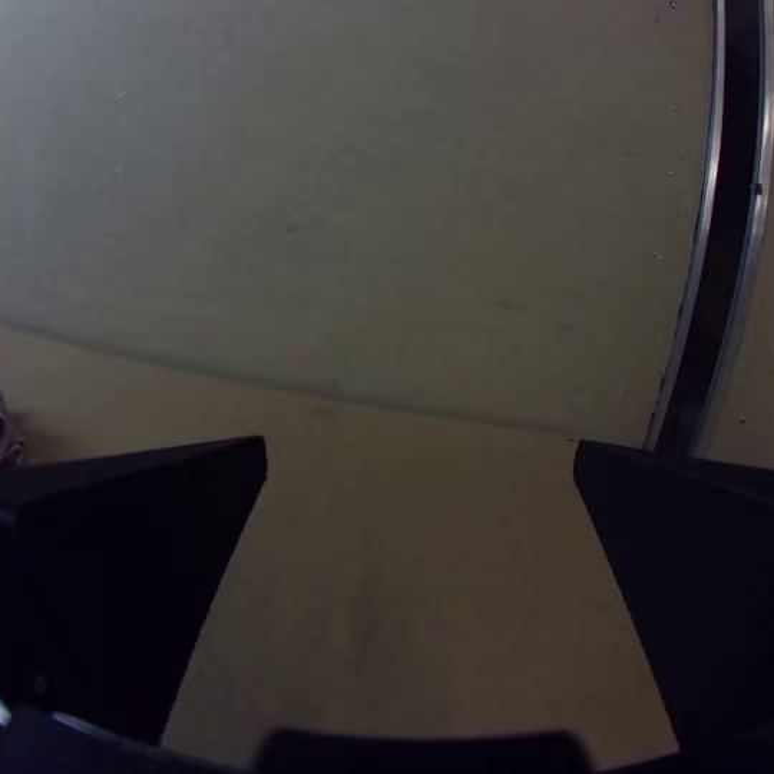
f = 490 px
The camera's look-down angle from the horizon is 19 deg.
